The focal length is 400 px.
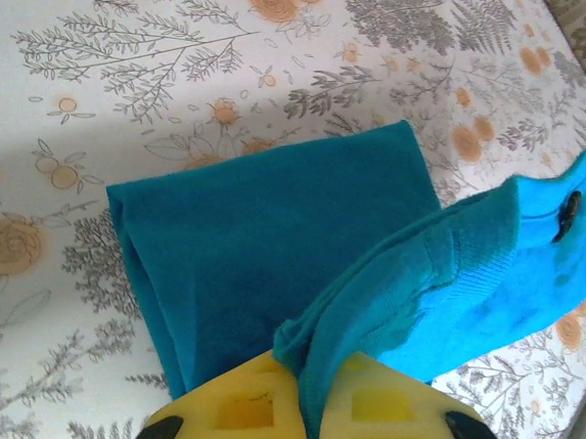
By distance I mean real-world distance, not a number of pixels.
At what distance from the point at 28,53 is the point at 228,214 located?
0.14m

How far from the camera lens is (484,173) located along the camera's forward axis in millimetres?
378

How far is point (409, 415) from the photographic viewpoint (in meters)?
0.06

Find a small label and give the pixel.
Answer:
[566, 209]

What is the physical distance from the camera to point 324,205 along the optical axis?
25.4 centimetres

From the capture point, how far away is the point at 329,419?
0.202 ft

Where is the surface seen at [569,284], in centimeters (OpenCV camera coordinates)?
(14.4, 3.4, 20.0)

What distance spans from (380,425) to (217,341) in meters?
0.15

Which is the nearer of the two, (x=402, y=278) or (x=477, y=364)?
(x=402, y=278)

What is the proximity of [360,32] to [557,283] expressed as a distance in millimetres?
265

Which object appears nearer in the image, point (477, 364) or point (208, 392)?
point (208, 392)

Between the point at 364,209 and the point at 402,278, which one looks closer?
the point at 402,278

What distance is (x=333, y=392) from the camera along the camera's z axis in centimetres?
7.0

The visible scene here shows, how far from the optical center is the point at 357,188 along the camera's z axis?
0.887 feet

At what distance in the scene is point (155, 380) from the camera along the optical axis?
0.20m

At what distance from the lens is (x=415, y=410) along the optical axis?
63mm

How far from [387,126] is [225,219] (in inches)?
6.05

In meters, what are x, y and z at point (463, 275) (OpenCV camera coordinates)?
(0.040, 0.013, 0.092)
